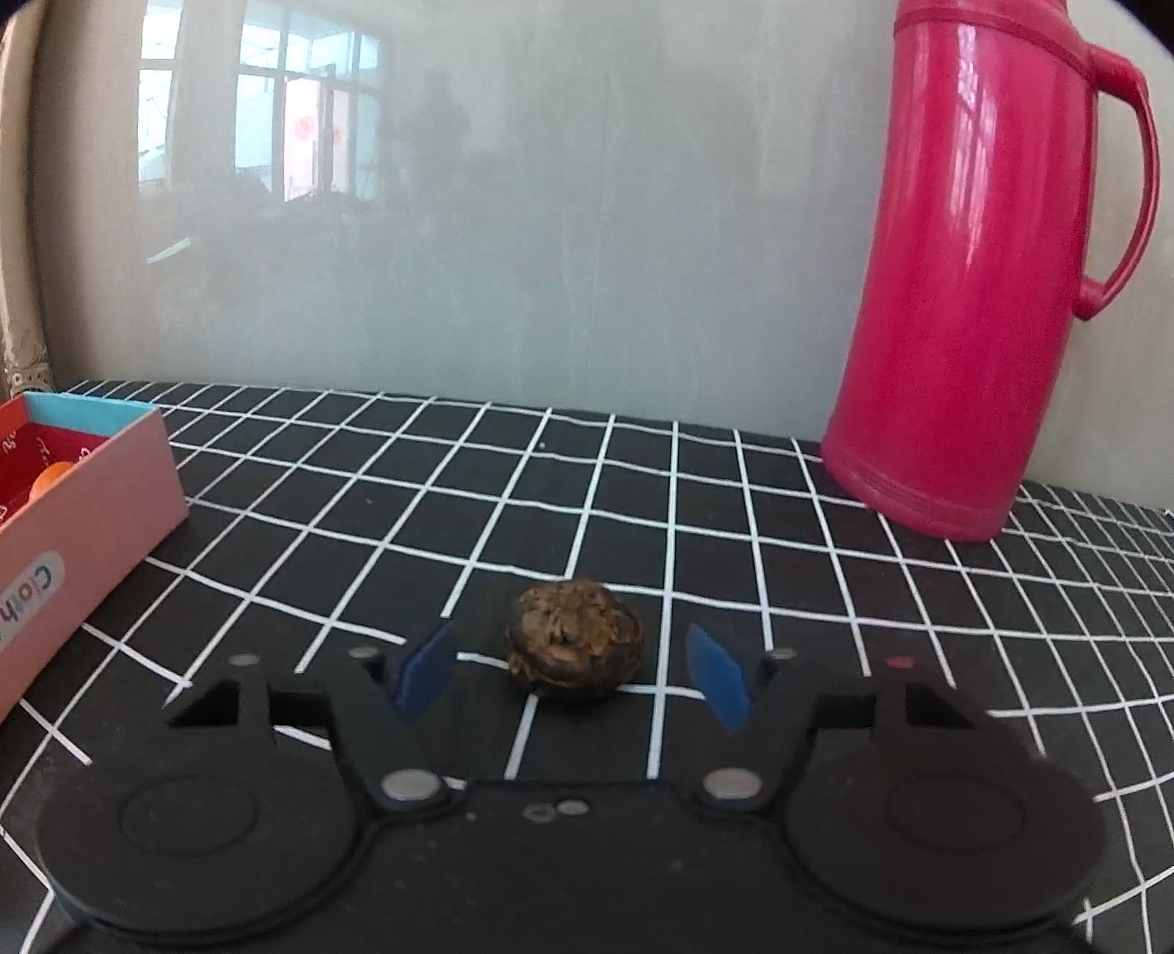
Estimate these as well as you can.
To put the small dark shrivelled fruit at pixel (577, 643) at the box at pixel (111, 448), which way in the frame must it move? Answer with up or down.
Up.
The small dark shrivelled fruit at pixel (577, 643) is the destination. Which way should the box at pixel (111, 448) be pushed: left or right?
Right.
Please say whether the small dark shrivelled fruit at pixel (577, 643) is narrow enough for gripper fingers that open to 89 mm. Answer yes or no.
Yes.
